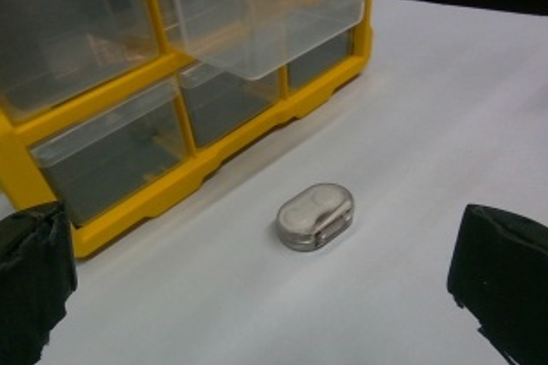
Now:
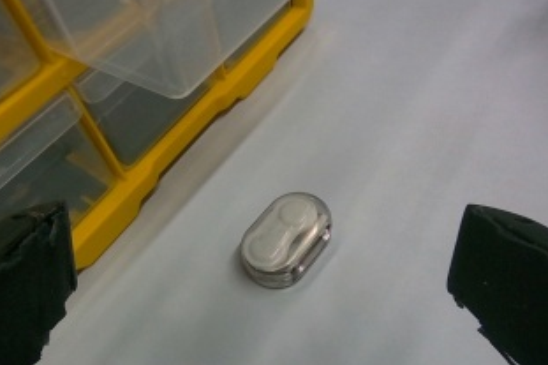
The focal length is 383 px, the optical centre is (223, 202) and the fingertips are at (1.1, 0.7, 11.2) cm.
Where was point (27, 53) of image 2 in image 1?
[153, 45]
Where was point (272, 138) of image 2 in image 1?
[317, 148]
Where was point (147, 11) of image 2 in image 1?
[245, 28]
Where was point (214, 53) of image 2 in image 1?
[281, 59]
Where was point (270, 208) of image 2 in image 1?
[306, 191]
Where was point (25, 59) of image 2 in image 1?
[150, 49]
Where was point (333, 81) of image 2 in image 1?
[377, 114]
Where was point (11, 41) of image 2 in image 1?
[144, 38]
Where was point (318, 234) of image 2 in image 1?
[341, 214]
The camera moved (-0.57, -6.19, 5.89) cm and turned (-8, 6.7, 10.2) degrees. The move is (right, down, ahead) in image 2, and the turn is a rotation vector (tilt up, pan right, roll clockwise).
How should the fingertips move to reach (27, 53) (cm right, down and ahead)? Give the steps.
In image 1: (153, 45)
Lens distortion: small
Without the rotation = (153, 45) rotated by (8, -6.7, -10.2) degrees = (64, -7)
Parallax in y = -7 - 53 = -60 px
Pixels from centre = -7 - 202 = -209 px
Depth = (focal length · move down - pixels from centre · move ahead) / parallax = (383 · (-6.19) - (-209) · 5.89) / (-60) = (-2370.77 - (-1231.01)) / (-60) = -1139.76 / (-60) = 19.0 cm
Right of the camera = (x - centre x) · depth / focal length = (27 - 223) · 19.0 / 383 = -9.7 cm
Down from the camera = (y - centre y) · depth / focal length = (53 - 202) · 19.0 / 383 = -7.4 cm
From the fingertips = (right, down, depth) - fingertips = (-9.7, -7.4, 19.0) - (1.1, 0.7, 11.2) = (-10.8, -8.1, 7.8) cm
Between the fingers? no
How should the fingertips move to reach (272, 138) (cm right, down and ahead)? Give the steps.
In image 1: (317, 148)
Lens distortion: small
Without the rotation = (317, 148) rotated by (8, -6.7, -10.2) degrees = (257, 82)
Parallax in y = 82 - 138 = -56 px
Pixels from centre = 82 - 202 = -120 px
Depth = (focal length · move down - pixels from centre · move ahead) / parallax = (383 · (-6.19) - (-120) · 5.89) / (-56) = (-2370.77 - (-706.8)) / (-56) = -1663.97 / (-56) = 29.7 cm
Right of the camera = (x - centre x) · depth / focal length = (272 - 223) · 29.7 / 383 = 3.8 cm
Down from the camera = (y - centre y) · depth / focal length = (138 - 202) · 29.7 / 383 = -5.0 cm
From the fingertips = (right, down, depth) - fingertips = (3.8, -5.0, 29.7) - (1.1, 0.7, 11.2) = (2.7, -5.7, 18.5) cm
Between the fingers? no
